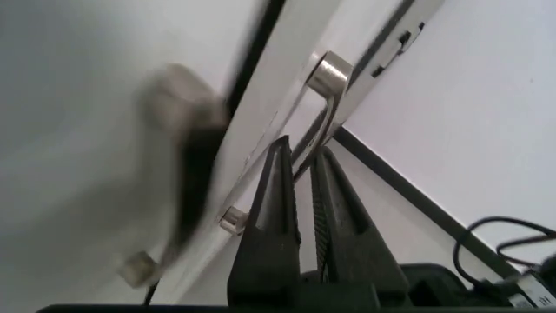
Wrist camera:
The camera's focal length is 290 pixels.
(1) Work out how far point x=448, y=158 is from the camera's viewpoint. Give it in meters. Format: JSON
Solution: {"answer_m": 0.748}
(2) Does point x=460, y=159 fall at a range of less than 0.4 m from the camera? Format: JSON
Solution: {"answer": false}
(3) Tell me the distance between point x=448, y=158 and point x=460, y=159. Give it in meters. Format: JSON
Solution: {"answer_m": 0.026}
